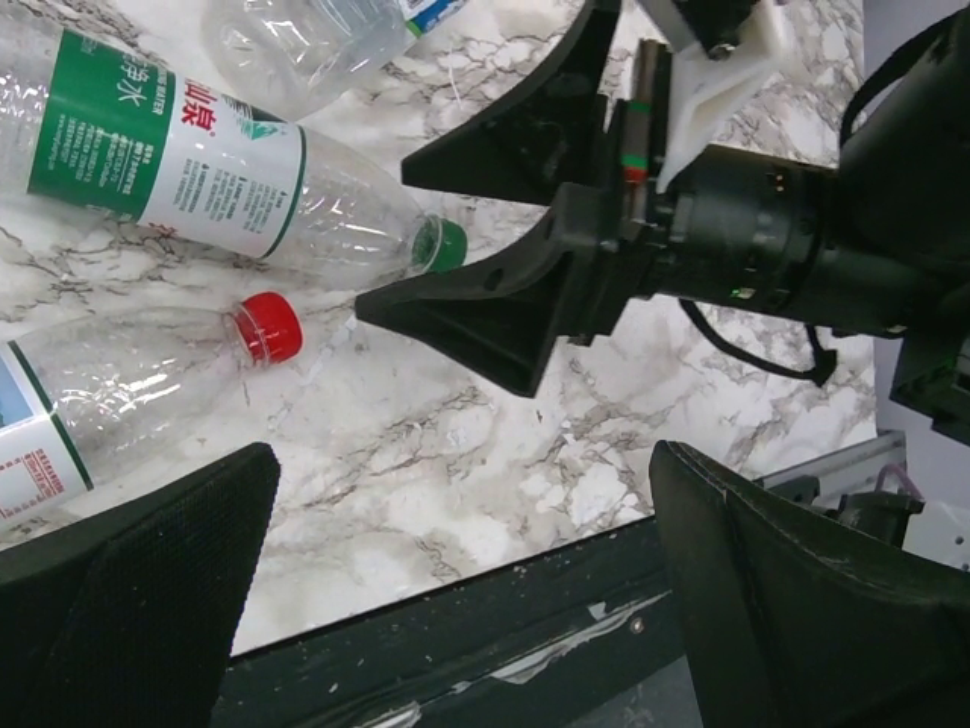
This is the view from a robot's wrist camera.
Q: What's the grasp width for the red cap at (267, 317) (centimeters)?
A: 2.4 cm
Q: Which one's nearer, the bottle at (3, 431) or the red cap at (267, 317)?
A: the bottle
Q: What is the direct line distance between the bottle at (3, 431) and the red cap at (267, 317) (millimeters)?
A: 105 mm
